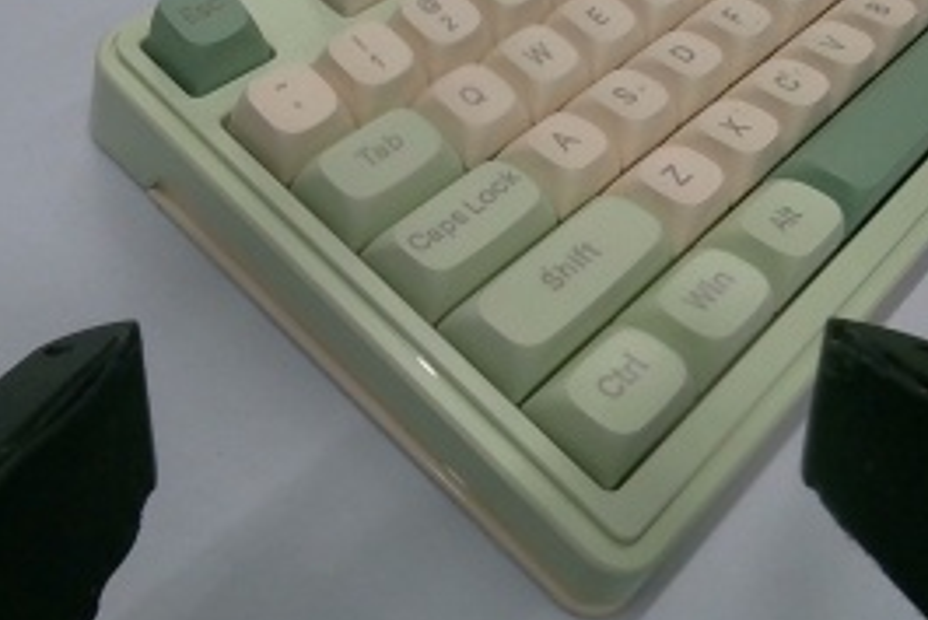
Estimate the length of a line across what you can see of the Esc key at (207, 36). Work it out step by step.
True size: about 1.9 cm
Opposite edges: (169, 75), (239, 5)
Apparent size = sqrt((239 - 169)^2 + (75 - 5)^2) = 99 px
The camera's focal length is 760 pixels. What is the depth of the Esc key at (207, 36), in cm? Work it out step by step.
Distance from the camera = focal length * true size / apparent size = 760 * 1.9 / 99 = 14.6 cm
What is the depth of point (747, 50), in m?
0.159
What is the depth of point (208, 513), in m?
0.130
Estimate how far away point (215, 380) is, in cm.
14.4
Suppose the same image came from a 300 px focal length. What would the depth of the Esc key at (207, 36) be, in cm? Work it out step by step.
Distance from the camera = focal length * true size / apparent size = 300 * 1.9 / 99 = 5.8 cm
